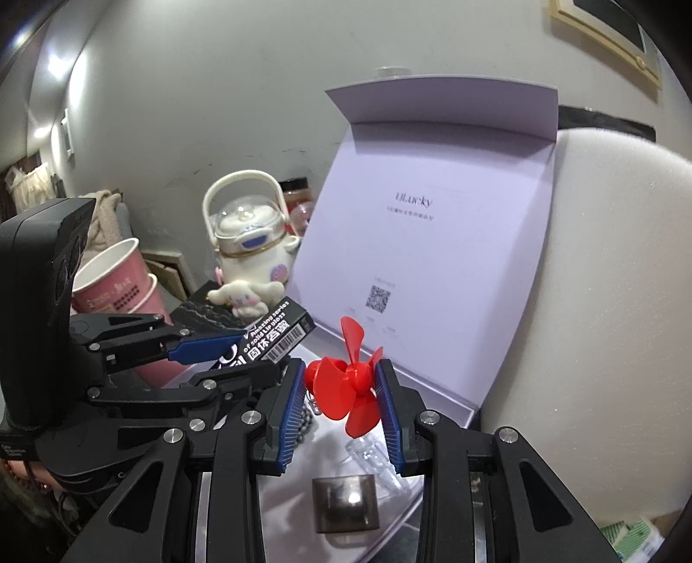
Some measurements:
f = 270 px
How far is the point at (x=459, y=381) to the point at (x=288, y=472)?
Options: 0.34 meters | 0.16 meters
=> 0.16 meters
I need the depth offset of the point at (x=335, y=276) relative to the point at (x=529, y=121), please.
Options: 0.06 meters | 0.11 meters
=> 0.11 meters
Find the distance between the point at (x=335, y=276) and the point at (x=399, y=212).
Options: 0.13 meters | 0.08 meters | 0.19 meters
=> 0.08 meters
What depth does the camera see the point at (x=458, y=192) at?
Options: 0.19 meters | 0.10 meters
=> 0.19 meters
